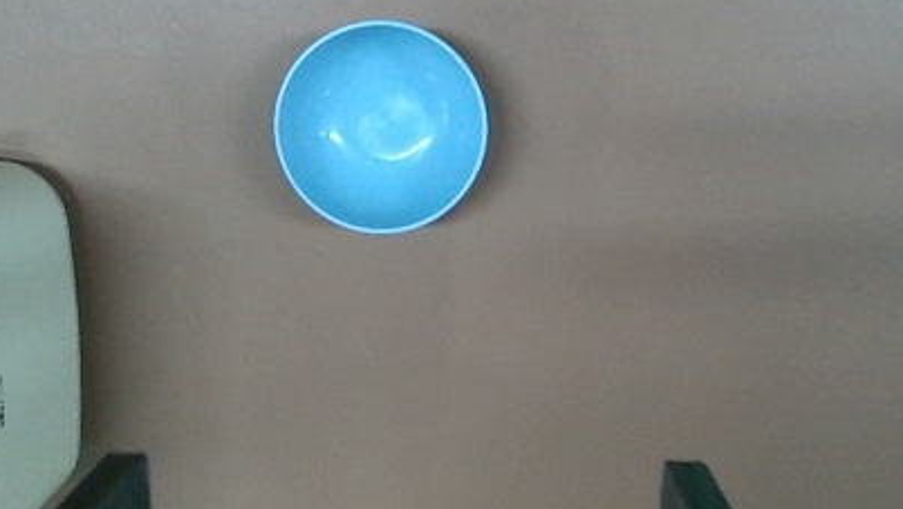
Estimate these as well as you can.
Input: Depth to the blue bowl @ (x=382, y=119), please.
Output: 59.5 centimeters
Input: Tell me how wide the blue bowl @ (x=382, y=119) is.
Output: 13.8 centimeters
